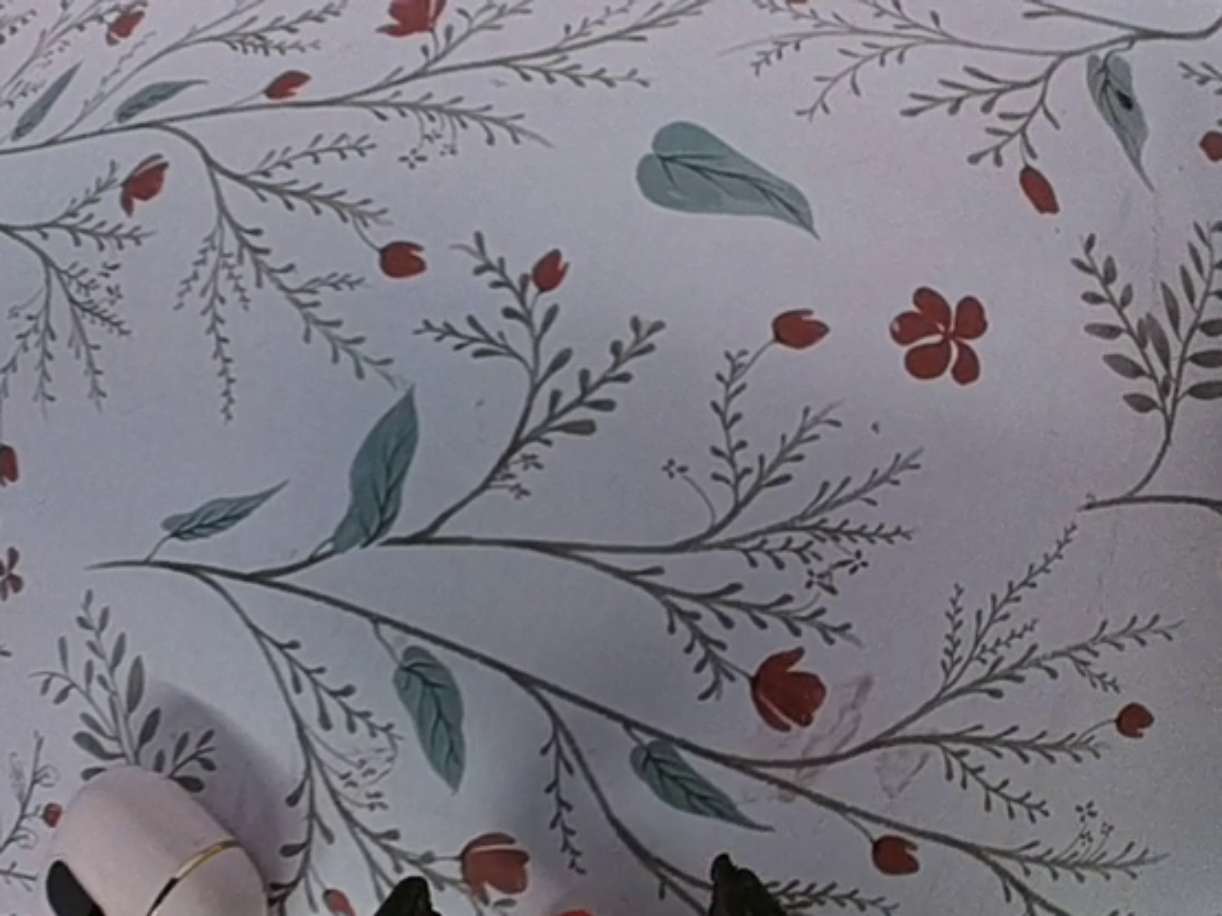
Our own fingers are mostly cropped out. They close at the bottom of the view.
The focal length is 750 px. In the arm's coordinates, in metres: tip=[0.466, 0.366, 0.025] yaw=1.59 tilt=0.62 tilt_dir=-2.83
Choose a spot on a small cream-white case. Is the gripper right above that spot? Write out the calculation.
Small cream-white case: at (153, 892)
Where the gripper would land: (591, 876)
Error right in the image: about -0.067 m
Error up in the image: about -0.005 m
Image right, in the arm's axes = (cos(yaw), sin(yaw)) = (cos(1.59), sin(1.59)) = (-0.019, 1.000)
Image up, in the arm's axes = (-sin(yaw), cos(yaw)) = (-1.000, -0.019)
Move = error right * image right + error up * image up = -0.067 * (-0.019, 1.000) + (-0.005) * (-1.000, -0.019) = (0.006, -0.067) m
Target = tip + move = (0.466, 0.366) + (0.006, -0.067) = (0.472, 0.299) m
Length of the move = sqrt(0.006^2 + (-0.067)^2) = 0.067 m
Lined up (within 0.02 m)? 0.067 >= 0.02, so no
